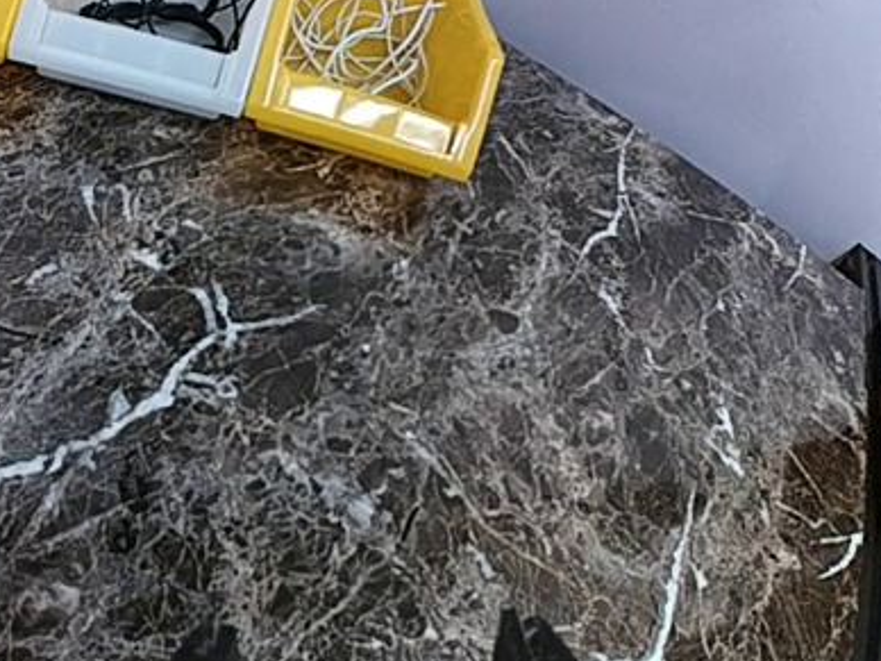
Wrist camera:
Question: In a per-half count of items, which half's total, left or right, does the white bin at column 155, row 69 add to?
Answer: left

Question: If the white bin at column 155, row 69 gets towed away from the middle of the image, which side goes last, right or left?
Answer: right

